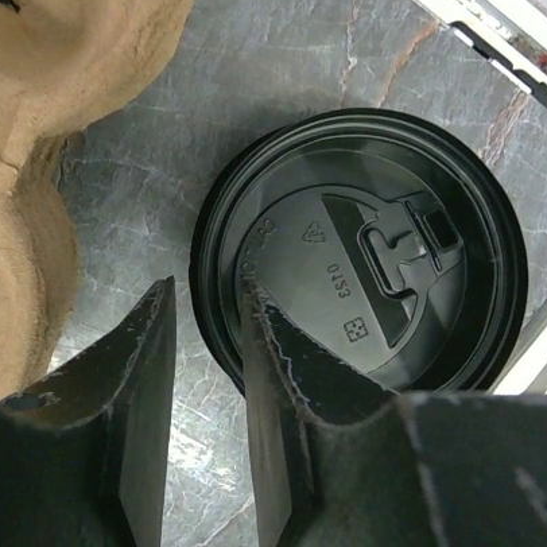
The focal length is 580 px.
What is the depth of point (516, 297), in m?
0.17
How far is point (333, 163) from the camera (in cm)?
17.1
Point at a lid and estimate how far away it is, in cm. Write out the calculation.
Position in the image: (357, 213)
Opposite edges: (193, 248), (523, 251)
Apparent span = sqrt((523 - 193)^2 + (251 - 248)^2) = 330 px
Actual span ≈ 9.6 cm
Distance = focal length * actual span / apparent span = 580 * 9.6 / 330 = 16.9 cm
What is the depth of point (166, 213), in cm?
20.0
